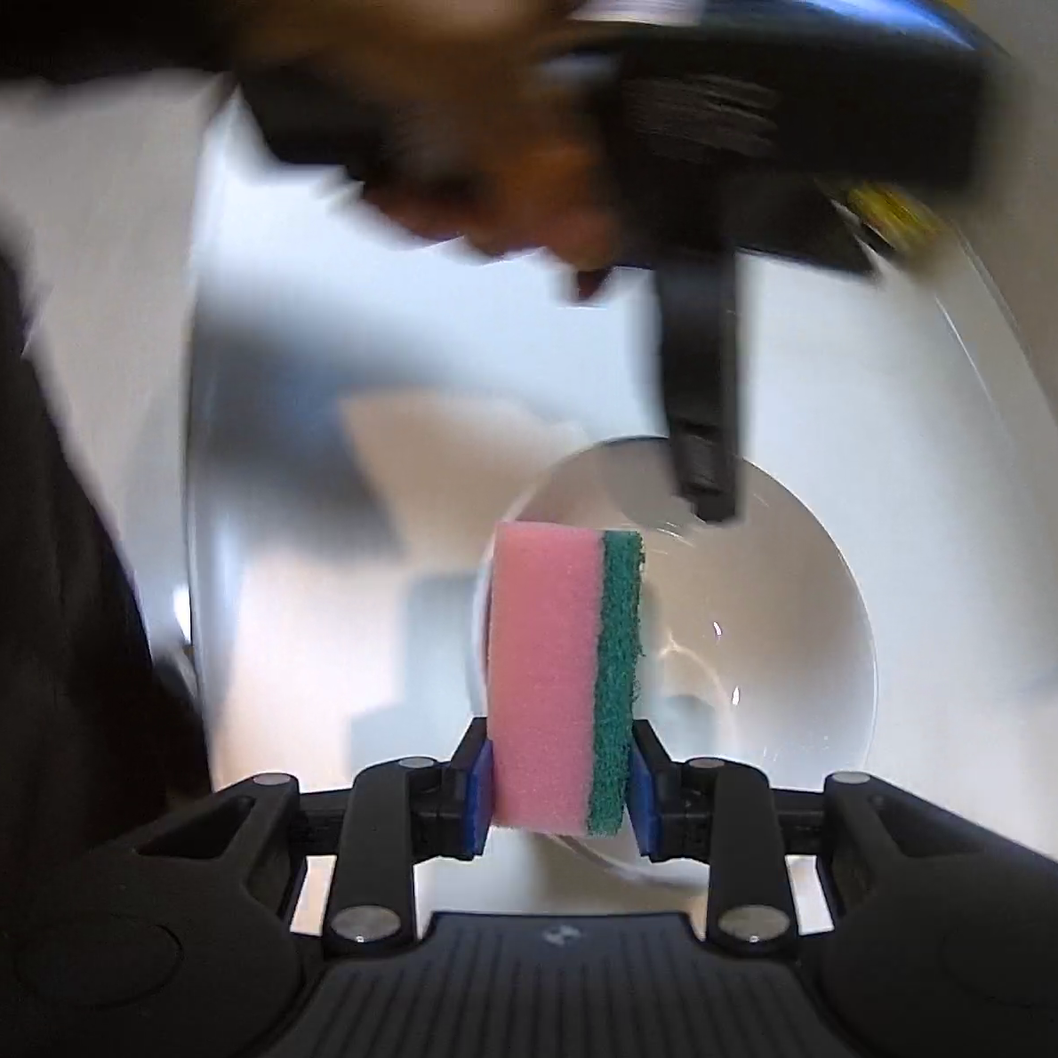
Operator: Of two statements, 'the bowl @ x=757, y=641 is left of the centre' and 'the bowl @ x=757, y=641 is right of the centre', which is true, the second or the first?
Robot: The second.
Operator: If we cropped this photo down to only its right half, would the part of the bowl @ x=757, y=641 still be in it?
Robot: Yes.
